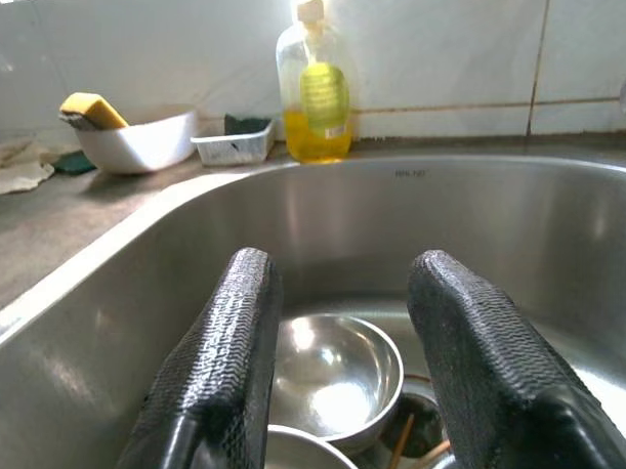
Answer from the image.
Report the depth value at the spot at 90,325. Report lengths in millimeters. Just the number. 278
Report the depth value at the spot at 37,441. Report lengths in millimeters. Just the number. 237
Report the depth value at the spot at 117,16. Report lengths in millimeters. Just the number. 489
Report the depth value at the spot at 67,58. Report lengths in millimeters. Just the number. 535
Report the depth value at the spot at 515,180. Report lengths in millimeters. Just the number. 391
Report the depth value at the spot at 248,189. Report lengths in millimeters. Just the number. 418
